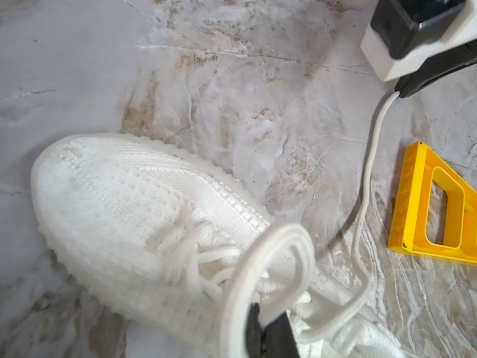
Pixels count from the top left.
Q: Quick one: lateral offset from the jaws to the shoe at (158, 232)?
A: 0.053 m to the left.
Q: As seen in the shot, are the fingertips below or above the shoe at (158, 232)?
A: Below.
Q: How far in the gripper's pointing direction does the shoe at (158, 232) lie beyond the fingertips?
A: 0.039 m.
